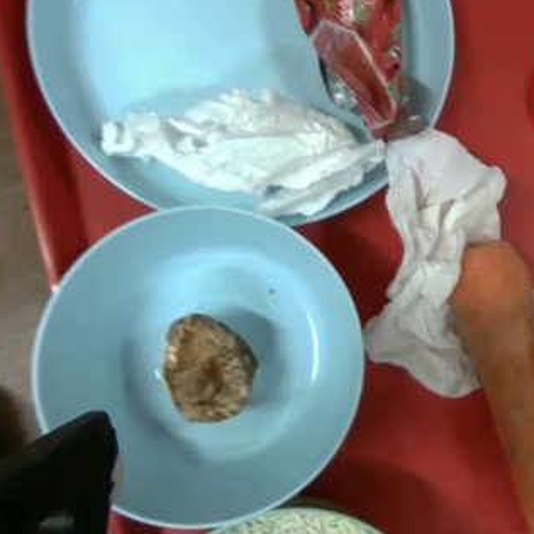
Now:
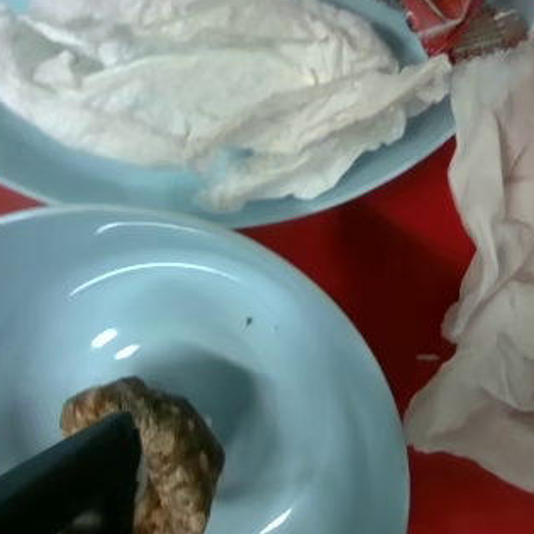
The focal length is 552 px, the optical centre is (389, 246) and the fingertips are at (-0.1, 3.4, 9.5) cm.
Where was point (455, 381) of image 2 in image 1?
[393, 317]
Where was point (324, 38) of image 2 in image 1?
[319, 130]
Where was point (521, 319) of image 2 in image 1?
[429, 282]
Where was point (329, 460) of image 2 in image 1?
[318, 375]
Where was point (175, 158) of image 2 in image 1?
[245, 188]
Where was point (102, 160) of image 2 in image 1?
[205, 189]
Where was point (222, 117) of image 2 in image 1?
[268, 169]
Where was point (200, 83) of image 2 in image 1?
[258, 152]
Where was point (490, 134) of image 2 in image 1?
[409, 180]
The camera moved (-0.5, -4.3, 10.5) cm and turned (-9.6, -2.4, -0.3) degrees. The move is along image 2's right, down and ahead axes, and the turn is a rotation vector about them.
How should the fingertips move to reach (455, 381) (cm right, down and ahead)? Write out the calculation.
Match in image 1: (393, 317)
Lens distortion: small
Without the rotation = (393, 317) rotated by (9.6, 2.4, 0.3) degrees = (416, 224)
Disparity in y = 224 − 381 = -157 px
Pixels from centre = 224 − 246 = -22 px
Depth = (focal length × move down − pixels from centre × move ahead) ÷ disparity = (552 × (-4.3) − (-22) × 10.5) ÷ (-157) = (-2373.6 − (-231)) ÷ (-157) = -2142.6 ÷ (-157) = 13.6 cm
Right of the camera = (x − centre x) × depth ÷ focal length = (455 − 389) × 13.6 ÷ 552 = 1.6 cm
Down from the camera = (y − centre y) × depth ÷ focal length = (381 − 246) × 13.6 ÷ 552 = 3.3 cm
Offset = (right, down, depth) − fingertips = (1.6, 3.3, 13.6) − (-0.1, 3.4, 9.5) = (1.7, -0.1, 4.1) cm
Between the fingers? no
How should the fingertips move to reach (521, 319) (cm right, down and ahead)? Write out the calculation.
Match in image 1: (429, 282)
Lens distortion: small
Without the rotation = (429, 282) rotated by (9.6, 2.4, 0.3) degrees = (453, 189)
Disparity in y = 189 − 319 = -130 px
Pixels from centre = 189 − 246 = -57 px
Depth = (focal length × move down − pixels from centre × move ahead) ÷ disparity = (552 × (-4.3) − (-57) × 10.5) ÷ (-130) = (-2373.6 − (-598.5)) ÷ (-130) = -1775.1 ÷ (-130) = 13.7 cm
Right of the camera = (x − centre x) × depth ÷ focal length = (521 − 389) × 13.7 ÷ 552 = 3.3 cm
Down from the camera = (y − centre y) × depth ÷ focal length = (319 − 246) × 13.7 ÷ 552 = 1.8 cm
Offset = (right, down, depth) − fingertips = (3.3, 1.8, 13.7) − (-0.1, 3.4, 9.5) = (3.4, -1.6, 4.2) cm
Between the fingers? no
